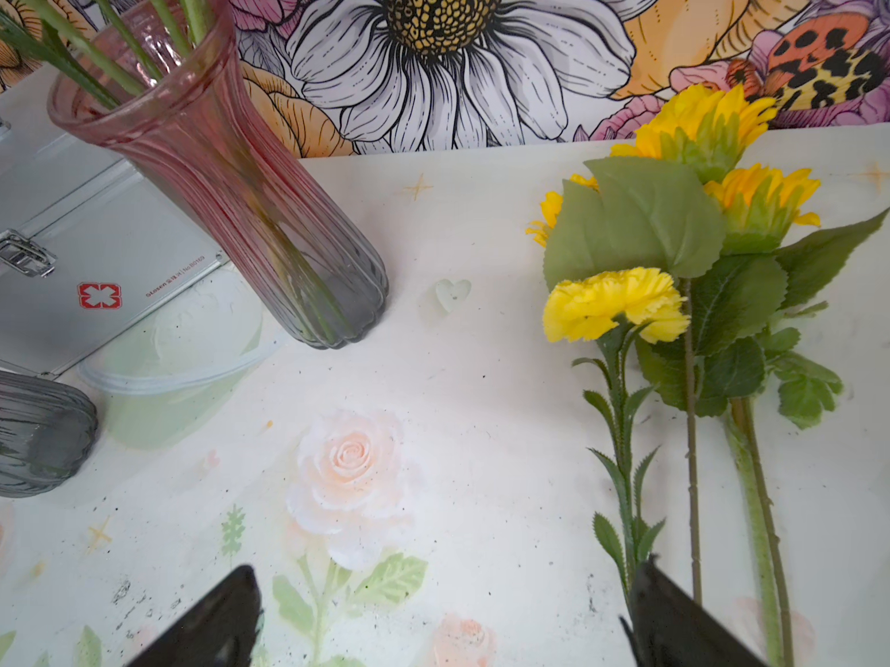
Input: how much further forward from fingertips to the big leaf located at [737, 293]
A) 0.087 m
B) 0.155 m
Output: B) 0.155 m
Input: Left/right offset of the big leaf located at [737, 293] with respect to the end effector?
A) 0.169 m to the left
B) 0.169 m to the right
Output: B) 0.169 m to the right
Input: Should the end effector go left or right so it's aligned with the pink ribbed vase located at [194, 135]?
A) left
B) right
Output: A) left
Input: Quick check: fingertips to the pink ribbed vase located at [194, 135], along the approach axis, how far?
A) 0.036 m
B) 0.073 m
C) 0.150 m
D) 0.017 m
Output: C) 0.150 m
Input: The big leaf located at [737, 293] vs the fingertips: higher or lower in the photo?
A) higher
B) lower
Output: A) higher
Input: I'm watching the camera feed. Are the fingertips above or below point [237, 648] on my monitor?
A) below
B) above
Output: B) above
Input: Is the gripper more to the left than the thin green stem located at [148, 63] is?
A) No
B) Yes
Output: A) No
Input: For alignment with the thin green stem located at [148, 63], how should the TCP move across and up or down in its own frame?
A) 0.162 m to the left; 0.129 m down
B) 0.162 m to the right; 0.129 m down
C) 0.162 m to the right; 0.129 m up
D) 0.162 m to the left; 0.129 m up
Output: D) 0.162 m to the left; 0.129 m up
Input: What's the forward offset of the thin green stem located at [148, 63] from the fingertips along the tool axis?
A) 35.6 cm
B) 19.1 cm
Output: B) 19.1 cm
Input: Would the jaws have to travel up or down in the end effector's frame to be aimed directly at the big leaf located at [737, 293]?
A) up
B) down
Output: A) up
